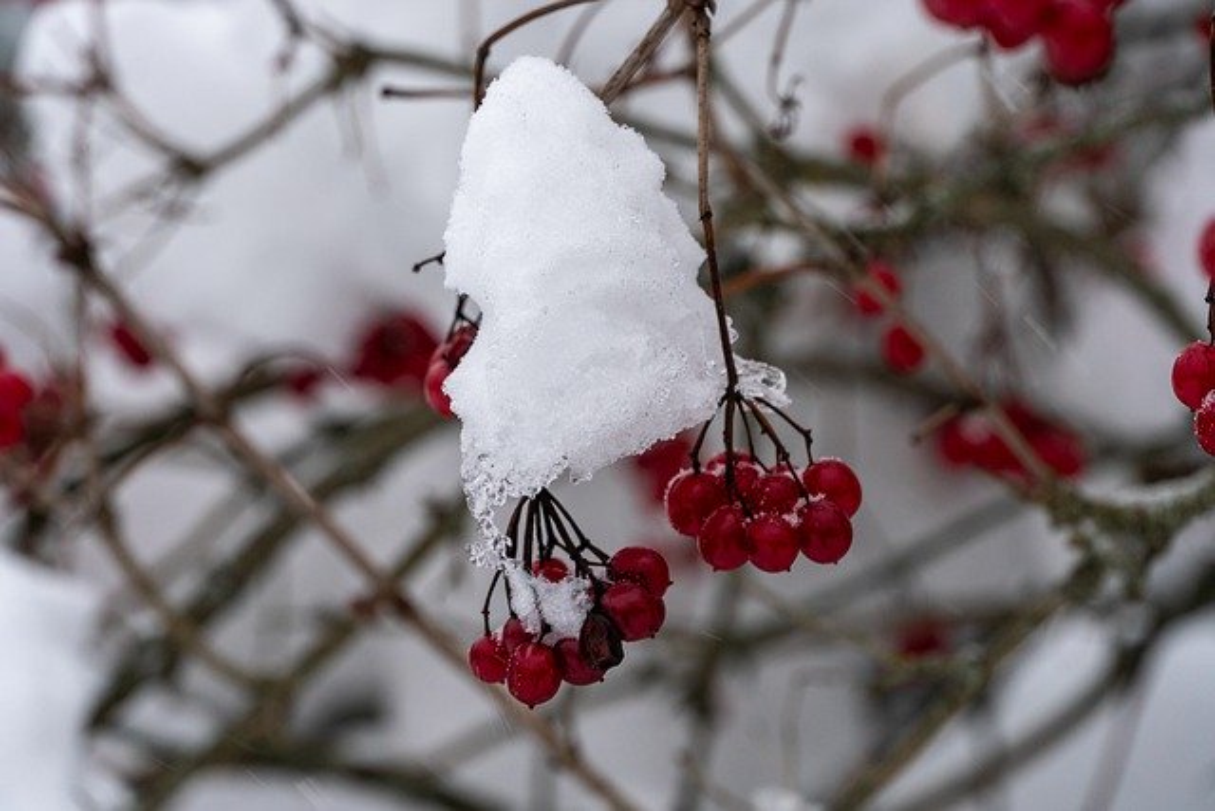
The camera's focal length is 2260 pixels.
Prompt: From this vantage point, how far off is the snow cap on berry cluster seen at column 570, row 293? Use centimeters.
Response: 34.3 cm

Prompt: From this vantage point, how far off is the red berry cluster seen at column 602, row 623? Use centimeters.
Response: 35.3 cm

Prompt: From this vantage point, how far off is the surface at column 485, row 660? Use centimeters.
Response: 36.7 cm

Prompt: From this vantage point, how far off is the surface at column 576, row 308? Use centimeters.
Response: 34.3 cm

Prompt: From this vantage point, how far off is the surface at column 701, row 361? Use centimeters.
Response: 34.9 cm

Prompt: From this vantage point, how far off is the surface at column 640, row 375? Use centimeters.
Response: 34.2 cm

